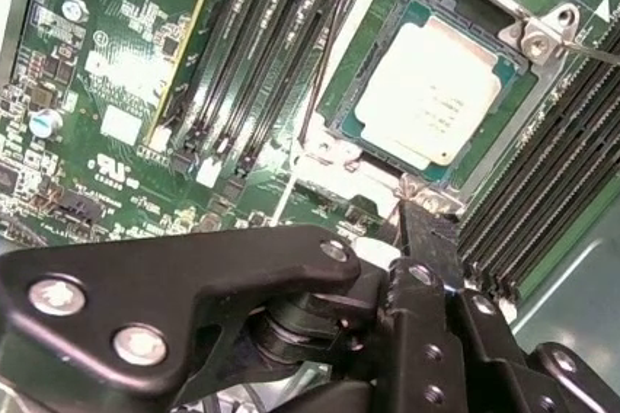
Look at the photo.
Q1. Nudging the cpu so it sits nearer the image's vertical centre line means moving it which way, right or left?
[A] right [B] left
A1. B

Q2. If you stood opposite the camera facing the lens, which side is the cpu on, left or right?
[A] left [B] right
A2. A

